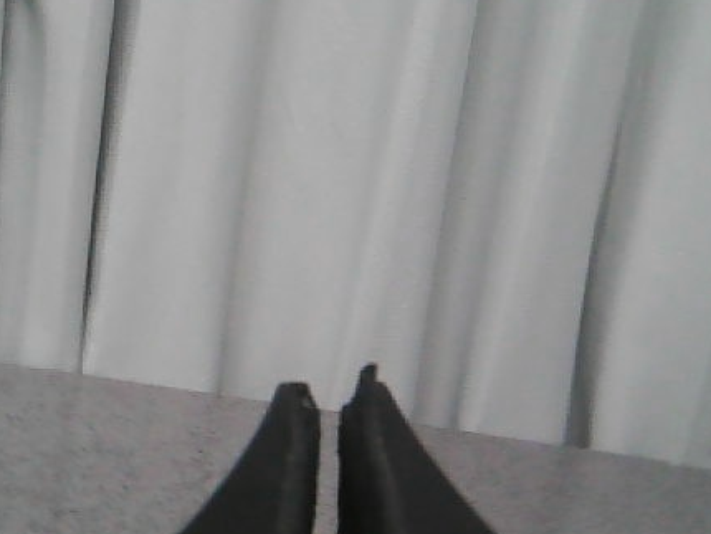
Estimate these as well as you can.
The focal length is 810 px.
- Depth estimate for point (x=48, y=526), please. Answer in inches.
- Roughly 17.7 inches.
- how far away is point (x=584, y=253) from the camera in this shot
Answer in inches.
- Roughly 27.1 inches.
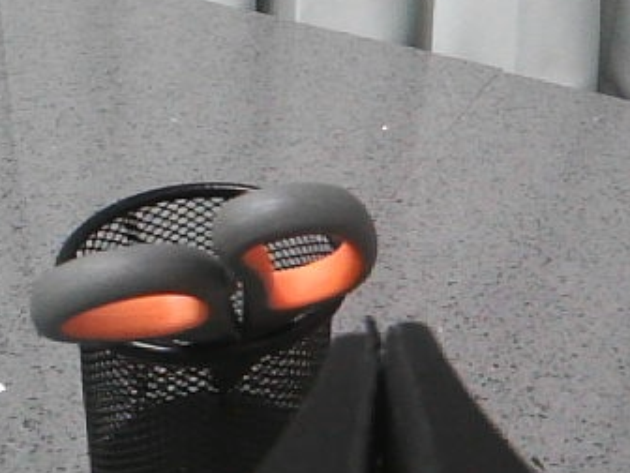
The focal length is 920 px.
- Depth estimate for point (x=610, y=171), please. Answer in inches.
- Roughly 21.8 inches.
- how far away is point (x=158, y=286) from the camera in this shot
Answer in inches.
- Roughly 8.0 inches.
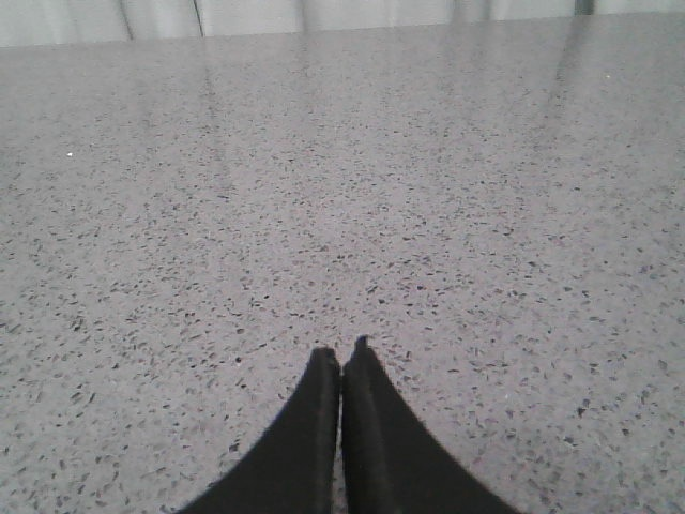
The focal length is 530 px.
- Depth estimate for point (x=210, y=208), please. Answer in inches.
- Roughly 10.4 inches.
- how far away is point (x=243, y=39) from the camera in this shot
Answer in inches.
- Roughly 21.4 inches.
